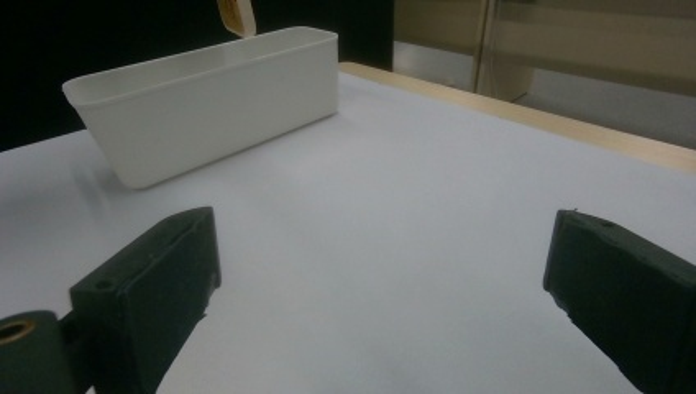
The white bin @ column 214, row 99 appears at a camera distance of 0.351 metres.
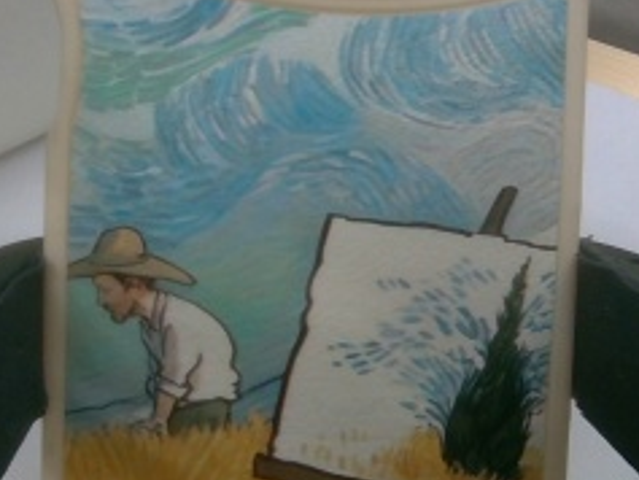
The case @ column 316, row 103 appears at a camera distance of 0.076 metres.
